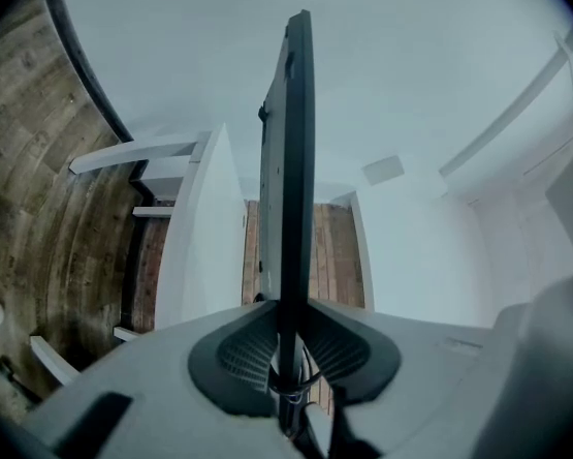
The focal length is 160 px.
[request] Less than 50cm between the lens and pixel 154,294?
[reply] No
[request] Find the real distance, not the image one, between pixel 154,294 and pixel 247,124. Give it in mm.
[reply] 1031
